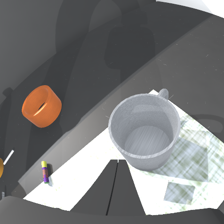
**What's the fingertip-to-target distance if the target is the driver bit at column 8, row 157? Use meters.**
The driver bit at column 8, row 157 lies roughly 0.325 m from the fingertips.

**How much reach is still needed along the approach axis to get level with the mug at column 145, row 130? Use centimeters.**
The fingertips would come level with the mug at column 145, row 130 after a forward move of 11.0 cm.

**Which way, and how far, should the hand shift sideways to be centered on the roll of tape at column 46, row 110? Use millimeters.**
The side offset from the fingertips to the roll of tape at column 46, row 110 works out to 162 mm to the left.

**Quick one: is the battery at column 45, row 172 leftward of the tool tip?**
yes

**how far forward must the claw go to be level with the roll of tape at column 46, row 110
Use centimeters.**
In the gripper's forward direction, the gap from the tips to the roll of tape at column 46, row 110 measures 13.8 cm.

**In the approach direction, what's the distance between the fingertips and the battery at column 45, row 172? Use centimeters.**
Ignoring sideways offset, the battery at column 45, row 172 is ahead of the fingertips along the gripper's pointing direction by 7.9 cm.

